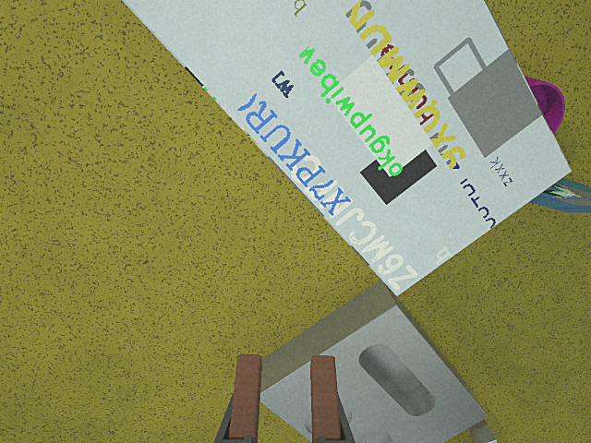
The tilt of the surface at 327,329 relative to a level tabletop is 90°.
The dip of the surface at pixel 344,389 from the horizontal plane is 0°.
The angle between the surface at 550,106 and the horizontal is 88°.
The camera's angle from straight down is 29°.
